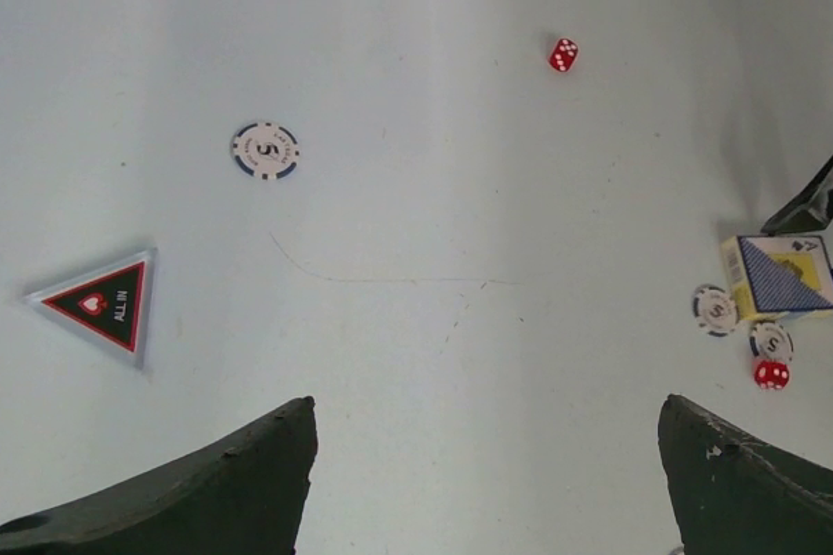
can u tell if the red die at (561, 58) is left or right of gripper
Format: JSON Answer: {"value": "right"}
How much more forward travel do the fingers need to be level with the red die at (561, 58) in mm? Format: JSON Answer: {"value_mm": 384}
